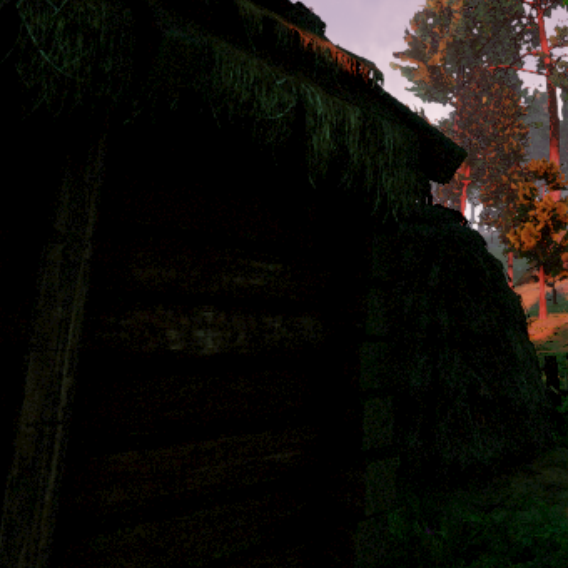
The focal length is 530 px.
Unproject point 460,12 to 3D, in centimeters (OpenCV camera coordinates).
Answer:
(2329, -3603, 6416)

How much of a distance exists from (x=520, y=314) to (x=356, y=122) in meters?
3.85

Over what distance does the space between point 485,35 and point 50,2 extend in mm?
76960

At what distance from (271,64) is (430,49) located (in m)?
76.6

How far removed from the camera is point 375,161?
3489 millimetres

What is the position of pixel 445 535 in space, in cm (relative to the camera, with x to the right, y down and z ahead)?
(132, 198, 440)

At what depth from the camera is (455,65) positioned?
233 feet

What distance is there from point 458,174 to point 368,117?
213ft

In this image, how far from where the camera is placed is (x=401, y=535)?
15.3 ft

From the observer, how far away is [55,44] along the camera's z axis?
7.66 feet

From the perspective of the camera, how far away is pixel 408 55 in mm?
70820

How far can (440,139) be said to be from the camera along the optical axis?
3.61 metres

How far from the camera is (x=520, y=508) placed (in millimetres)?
4586

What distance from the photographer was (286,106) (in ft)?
10.1

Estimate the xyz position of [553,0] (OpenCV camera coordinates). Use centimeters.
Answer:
(3722, -3918, 6472)

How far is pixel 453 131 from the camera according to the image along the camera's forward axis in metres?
71.8
